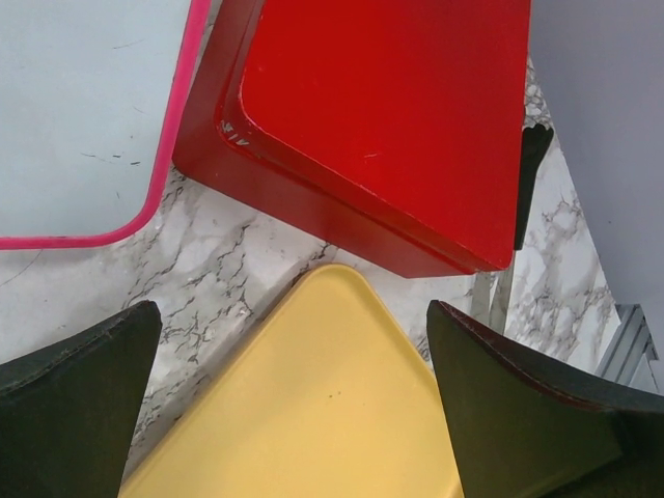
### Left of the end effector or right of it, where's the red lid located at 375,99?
right

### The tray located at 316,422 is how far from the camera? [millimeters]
about 270 mm

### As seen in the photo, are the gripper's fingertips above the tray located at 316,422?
yes

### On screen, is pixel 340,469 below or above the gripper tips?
below

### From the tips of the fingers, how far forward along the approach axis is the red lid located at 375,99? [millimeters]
about 118 mm

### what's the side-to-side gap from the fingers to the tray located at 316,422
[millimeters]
right by 10 mm

